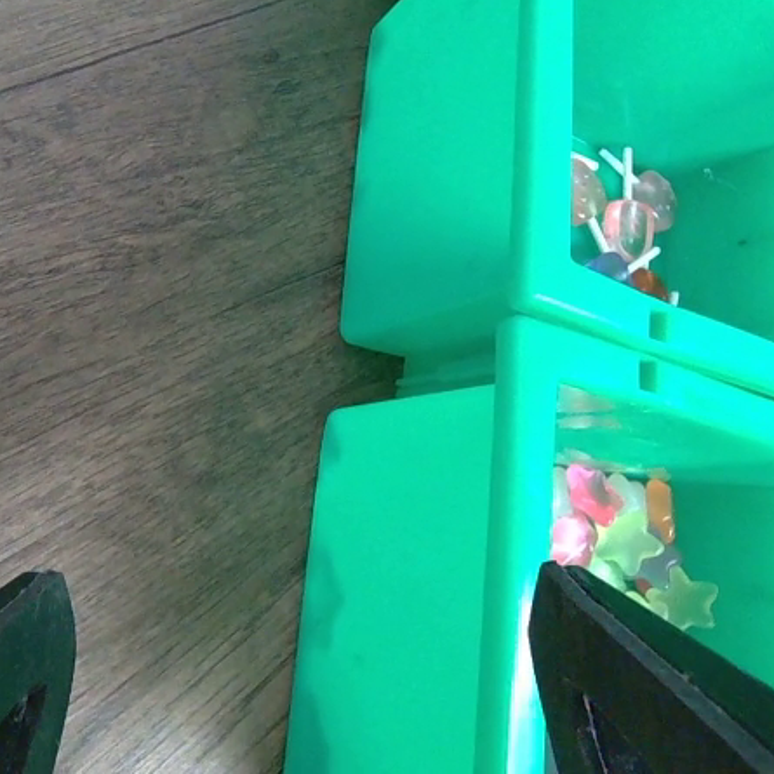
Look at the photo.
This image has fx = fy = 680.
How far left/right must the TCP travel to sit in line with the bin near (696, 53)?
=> 12.0cm to the right
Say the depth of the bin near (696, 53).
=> 20.4cm
